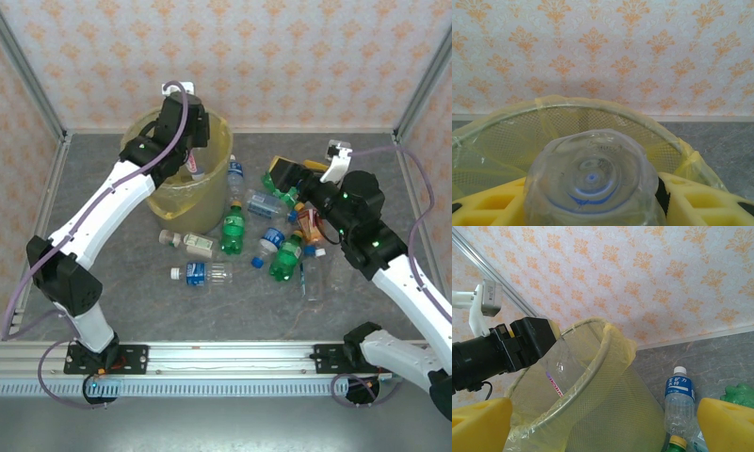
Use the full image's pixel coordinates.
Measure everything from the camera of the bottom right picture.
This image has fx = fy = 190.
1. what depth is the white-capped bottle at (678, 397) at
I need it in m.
0.408 metres.
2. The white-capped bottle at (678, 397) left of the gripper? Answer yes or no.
No.
